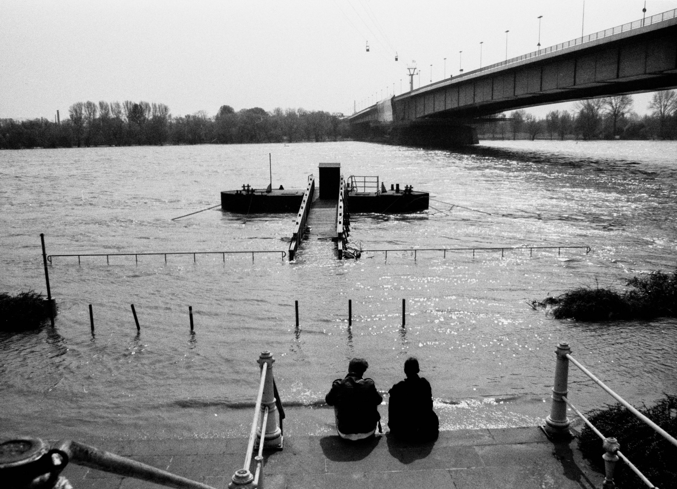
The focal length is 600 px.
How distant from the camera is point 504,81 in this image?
248 ft

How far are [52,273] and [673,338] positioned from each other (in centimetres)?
2674

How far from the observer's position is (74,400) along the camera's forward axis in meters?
13.6

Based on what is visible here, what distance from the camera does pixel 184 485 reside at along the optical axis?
9.91ft

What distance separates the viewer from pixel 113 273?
28984 mm

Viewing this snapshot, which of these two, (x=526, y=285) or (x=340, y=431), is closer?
(x=340, y=431)

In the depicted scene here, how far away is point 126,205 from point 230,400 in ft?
180

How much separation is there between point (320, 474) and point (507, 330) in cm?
1333

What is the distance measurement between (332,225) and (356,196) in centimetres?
1163

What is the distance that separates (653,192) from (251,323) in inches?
2362

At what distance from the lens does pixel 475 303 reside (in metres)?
22.5

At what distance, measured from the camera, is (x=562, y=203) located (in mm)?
59281

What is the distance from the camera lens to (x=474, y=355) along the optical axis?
16375mm

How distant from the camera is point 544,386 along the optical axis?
1361 cm

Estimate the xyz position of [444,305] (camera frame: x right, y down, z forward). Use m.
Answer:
(3.94, 2.25, 22.20)

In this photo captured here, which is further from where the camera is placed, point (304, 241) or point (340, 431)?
point (304, 241)

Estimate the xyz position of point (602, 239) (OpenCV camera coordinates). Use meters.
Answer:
(17.01, -0.34, 38.66)

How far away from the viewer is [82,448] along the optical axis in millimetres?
2248

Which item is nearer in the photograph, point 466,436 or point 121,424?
point 466,436

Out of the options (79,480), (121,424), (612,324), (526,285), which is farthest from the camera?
(526,285)

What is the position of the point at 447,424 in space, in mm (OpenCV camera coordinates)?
(1900, 3155, 10492)

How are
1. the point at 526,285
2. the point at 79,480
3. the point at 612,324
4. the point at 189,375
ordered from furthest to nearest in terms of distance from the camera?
the point at 526,285
the point at 612,324
the point at 189,375
the point at 79,480

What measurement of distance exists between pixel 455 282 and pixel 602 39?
37.2 metres
